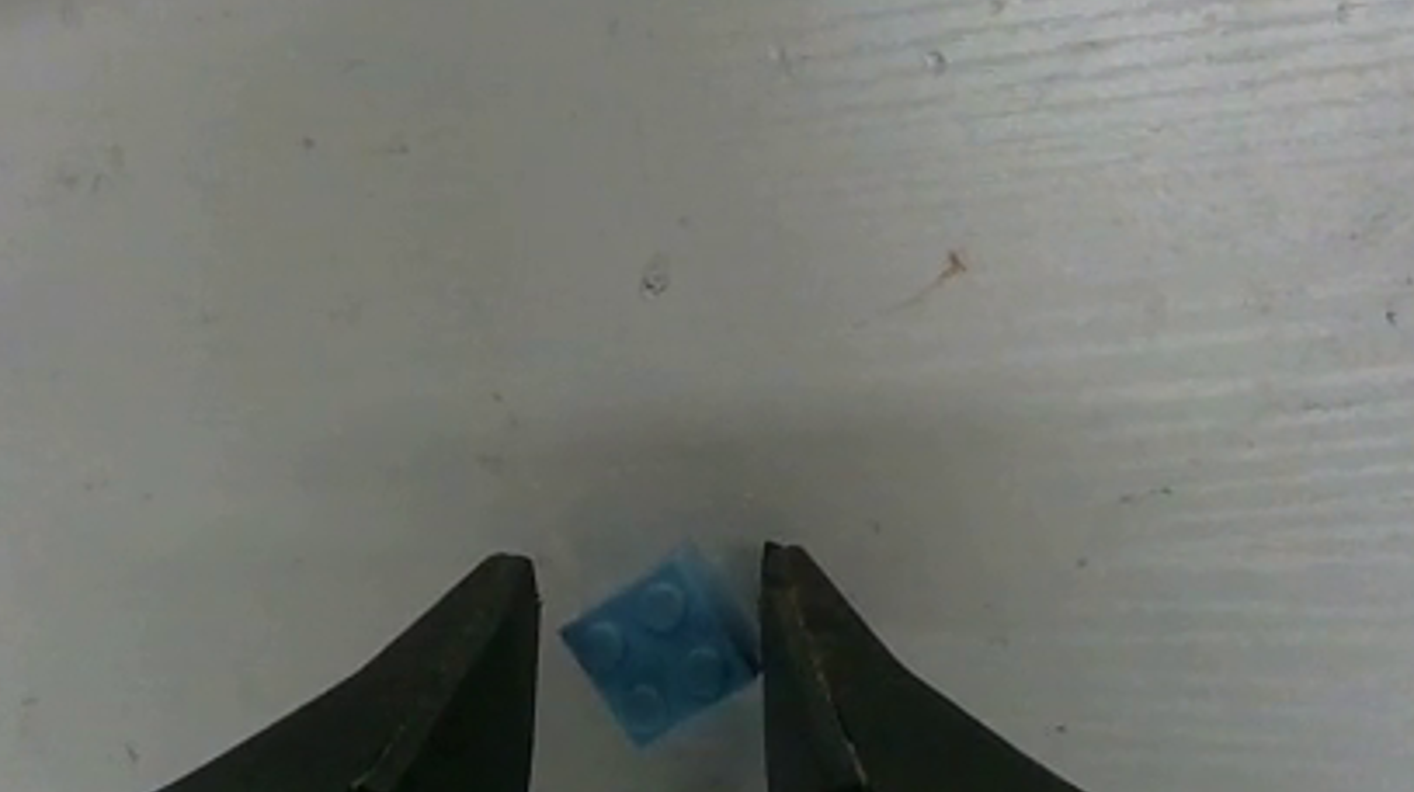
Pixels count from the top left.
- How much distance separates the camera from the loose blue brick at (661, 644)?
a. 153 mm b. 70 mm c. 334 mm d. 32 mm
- a
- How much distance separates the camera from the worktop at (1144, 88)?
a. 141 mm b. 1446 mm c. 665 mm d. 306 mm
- a
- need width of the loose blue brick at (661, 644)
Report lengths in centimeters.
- 1.9 cm
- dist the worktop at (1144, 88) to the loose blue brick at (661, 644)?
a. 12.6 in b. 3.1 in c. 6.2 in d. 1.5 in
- b
